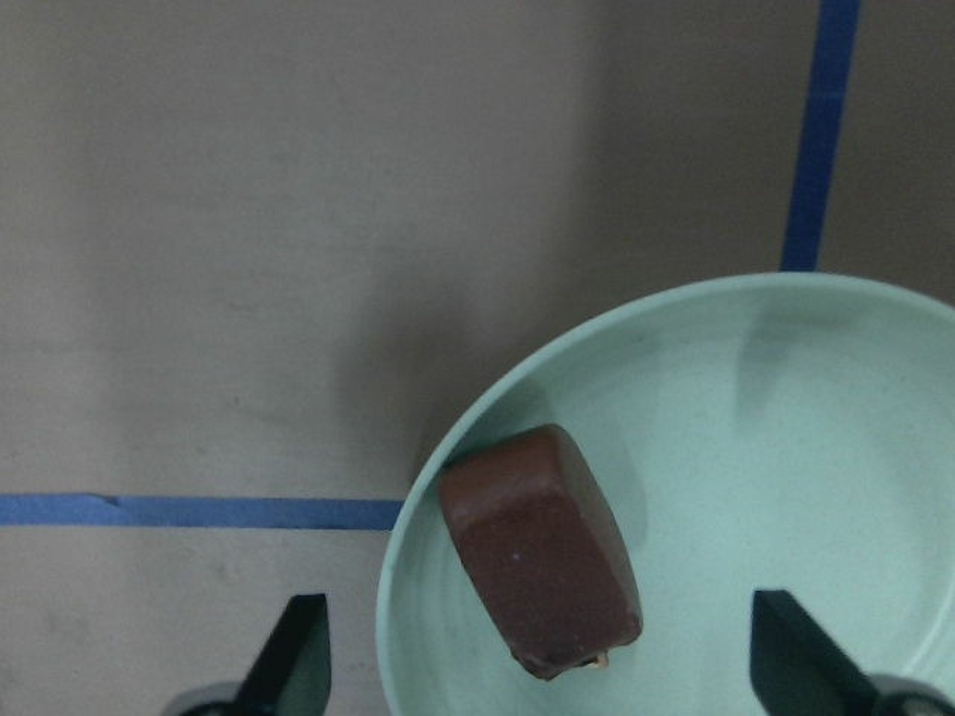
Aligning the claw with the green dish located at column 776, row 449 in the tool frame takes 72 mm to the right and 28 mm up.
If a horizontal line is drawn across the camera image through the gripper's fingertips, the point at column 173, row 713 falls below it.
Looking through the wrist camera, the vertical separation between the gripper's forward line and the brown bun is 14 mm up.
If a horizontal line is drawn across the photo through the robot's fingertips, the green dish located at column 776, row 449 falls above it.
